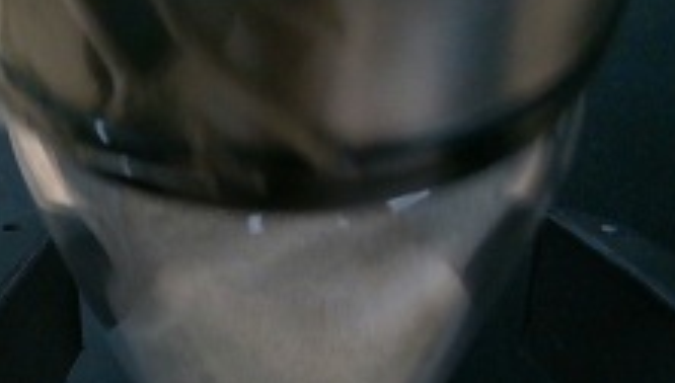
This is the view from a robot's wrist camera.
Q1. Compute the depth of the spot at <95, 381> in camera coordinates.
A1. approx. 114 mm

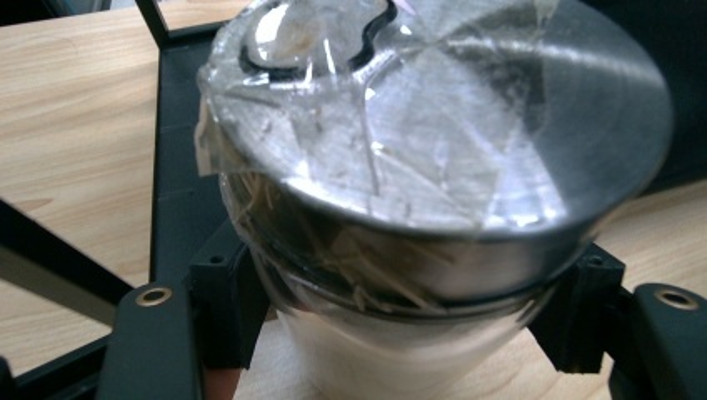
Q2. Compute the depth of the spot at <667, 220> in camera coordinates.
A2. approx. 176 mm

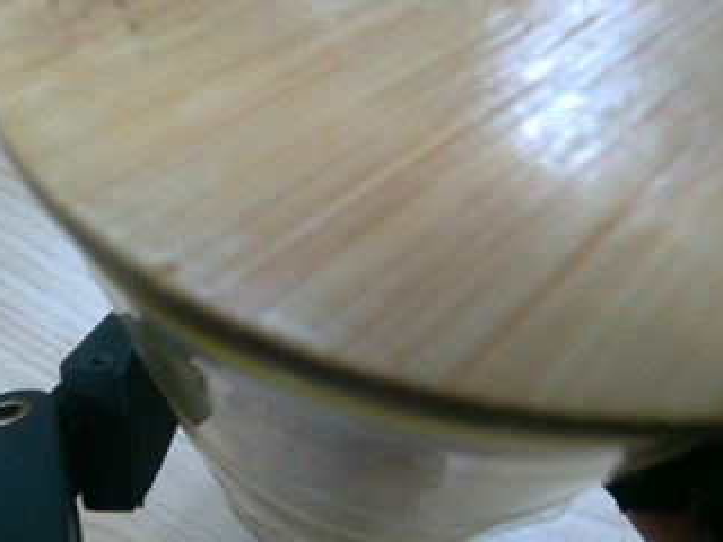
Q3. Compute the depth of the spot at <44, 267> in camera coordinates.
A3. approx. 189 mm

